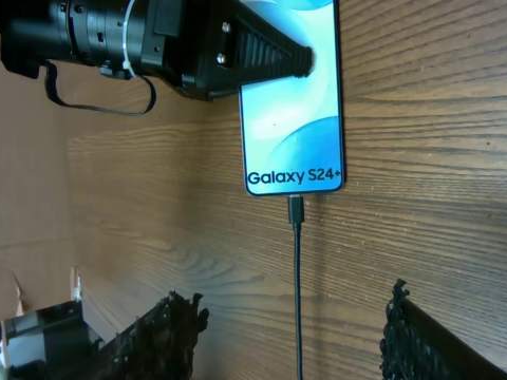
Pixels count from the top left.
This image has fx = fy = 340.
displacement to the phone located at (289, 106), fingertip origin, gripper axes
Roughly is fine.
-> 1 cm left / 2 cm up / 20 cm forward
